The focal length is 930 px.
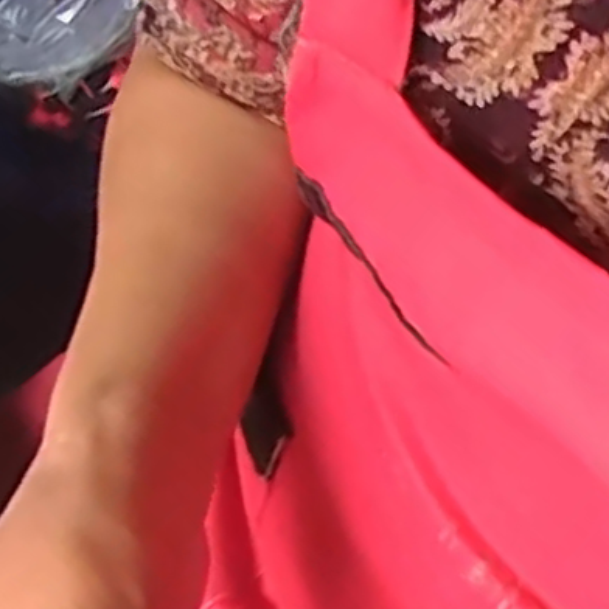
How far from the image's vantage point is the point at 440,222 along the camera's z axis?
0.652 ft

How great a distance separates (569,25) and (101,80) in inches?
22.26

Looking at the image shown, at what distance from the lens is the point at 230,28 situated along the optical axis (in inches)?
12.95

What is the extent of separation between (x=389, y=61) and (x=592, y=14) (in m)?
0.045

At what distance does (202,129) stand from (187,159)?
0.63 inches

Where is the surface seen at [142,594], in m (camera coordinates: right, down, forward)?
(-0.038, 0.069, 0.232)

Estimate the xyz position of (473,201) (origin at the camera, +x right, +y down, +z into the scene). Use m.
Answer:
(0.035, -0.021, 0.186)

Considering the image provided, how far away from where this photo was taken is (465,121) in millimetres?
206

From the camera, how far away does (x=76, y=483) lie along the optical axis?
24.5 centimetres

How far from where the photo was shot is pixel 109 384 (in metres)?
0.273

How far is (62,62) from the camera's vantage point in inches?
25.34

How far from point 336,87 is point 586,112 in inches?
2.37

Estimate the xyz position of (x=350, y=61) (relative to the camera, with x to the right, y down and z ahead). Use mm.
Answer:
(11, -56, 212)

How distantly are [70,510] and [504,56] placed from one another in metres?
0.151

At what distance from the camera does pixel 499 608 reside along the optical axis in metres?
0.261

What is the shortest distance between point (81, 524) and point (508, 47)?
0.151 meters

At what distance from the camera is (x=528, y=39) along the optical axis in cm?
19.3

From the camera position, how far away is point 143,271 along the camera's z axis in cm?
31.4
